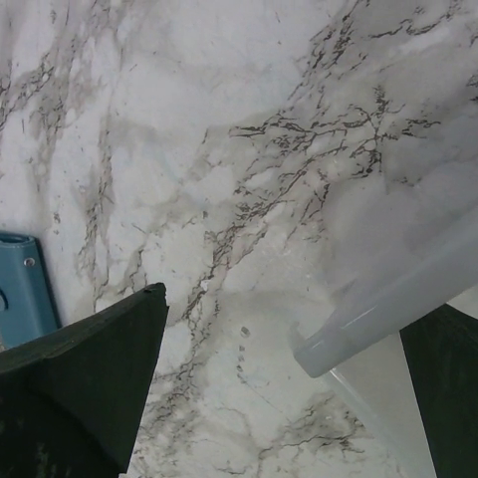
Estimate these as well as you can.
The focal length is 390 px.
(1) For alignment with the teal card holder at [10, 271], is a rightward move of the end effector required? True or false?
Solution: False
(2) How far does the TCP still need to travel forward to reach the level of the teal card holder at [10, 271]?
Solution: 10 centimetres
